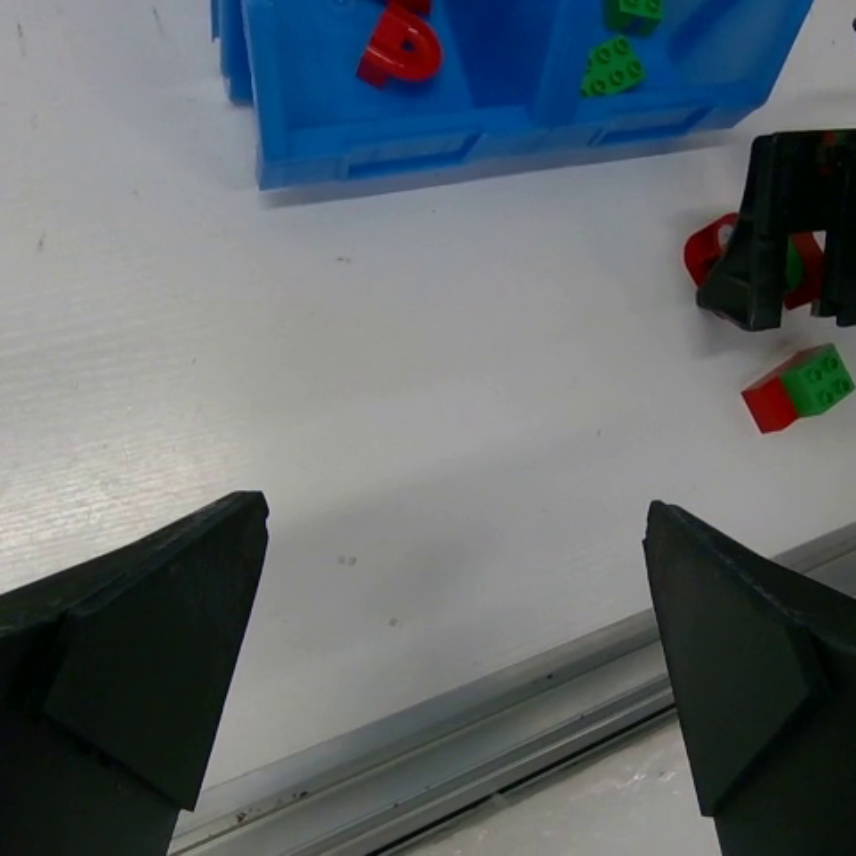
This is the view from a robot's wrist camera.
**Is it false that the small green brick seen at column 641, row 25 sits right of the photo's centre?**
No.

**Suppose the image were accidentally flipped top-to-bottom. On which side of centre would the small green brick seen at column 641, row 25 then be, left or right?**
Right.

